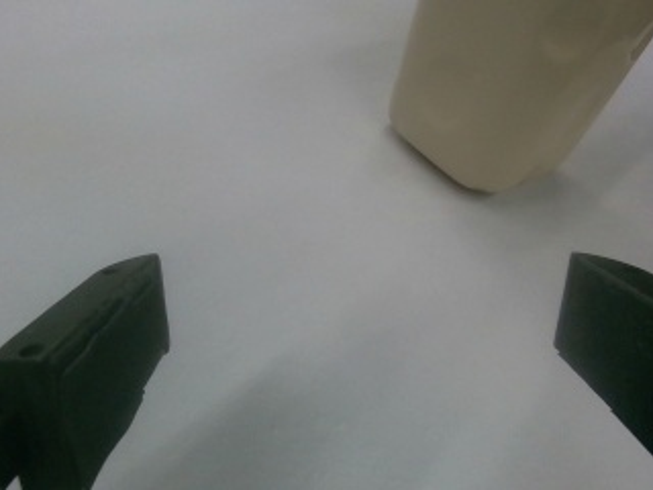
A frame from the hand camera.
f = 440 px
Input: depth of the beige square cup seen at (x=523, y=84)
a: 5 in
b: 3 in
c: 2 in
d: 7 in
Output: d
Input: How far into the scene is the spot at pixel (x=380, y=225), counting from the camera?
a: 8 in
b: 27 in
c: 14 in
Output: a
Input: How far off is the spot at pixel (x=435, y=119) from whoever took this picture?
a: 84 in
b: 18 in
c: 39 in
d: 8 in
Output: d
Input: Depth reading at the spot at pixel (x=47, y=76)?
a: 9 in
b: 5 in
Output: a
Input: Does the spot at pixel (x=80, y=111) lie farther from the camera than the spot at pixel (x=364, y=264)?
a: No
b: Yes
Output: b
